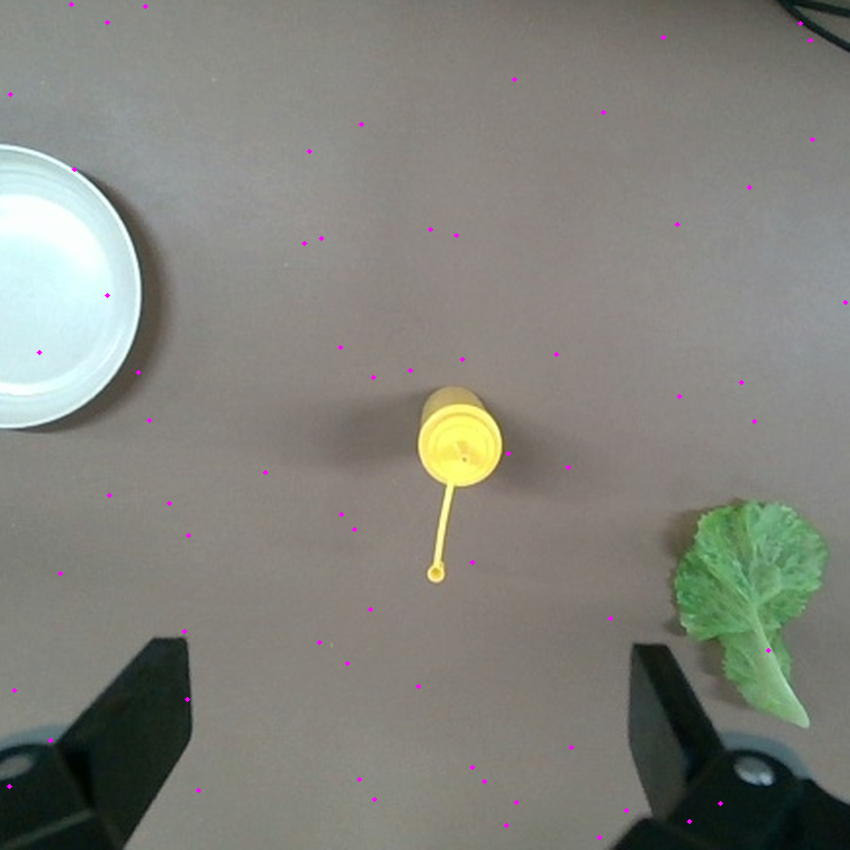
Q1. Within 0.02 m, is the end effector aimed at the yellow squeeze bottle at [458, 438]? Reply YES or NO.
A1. YES

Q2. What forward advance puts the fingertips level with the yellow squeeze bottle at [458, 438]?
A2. 0.258 m

